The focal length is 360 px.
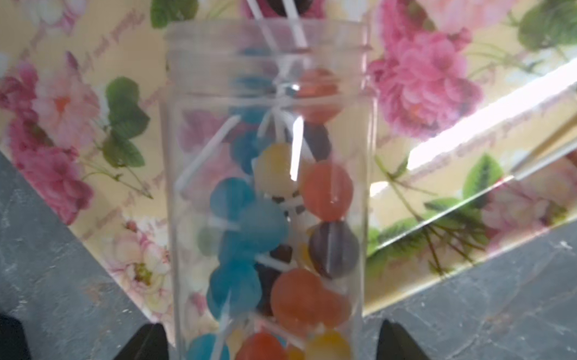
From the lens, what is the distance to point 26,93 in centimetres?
13.3

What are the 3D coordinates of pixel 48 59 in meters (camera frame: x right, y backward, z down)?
(-0.089, -0.126, -0.042)

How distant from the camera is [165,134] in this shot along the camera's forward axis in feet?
0.431

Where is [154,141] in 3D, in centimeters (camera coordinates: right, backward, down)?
(-5.1, -13.3, -1.4)

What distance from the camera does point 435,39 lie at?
0.106 metres

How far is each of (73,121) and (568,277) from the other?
0.188 meters

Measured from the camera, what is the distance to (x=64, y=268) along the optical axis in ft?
0.572

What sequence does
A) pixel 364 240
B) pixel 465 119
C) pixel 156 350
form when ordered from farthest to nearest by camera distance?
pixel 364 240, pixel 465 119, pixel 156 350

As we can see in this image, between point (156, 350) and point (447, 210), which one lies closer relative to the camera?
point (156, 350)

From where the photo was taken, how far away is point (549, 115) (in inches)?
4.35

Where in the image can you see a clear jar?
(265, 192)

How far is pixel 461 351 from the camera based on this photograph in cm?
15.7

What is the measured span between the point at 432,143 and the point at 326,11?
0.052m

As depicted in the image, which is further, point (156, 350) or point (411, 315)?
point (411, 315)

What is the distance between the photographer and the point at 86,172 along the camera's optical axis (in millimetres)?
145

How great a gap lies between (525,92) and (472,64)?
0.017m

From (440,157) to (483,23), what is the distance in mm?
39

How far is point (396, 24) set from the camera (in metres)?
0.105
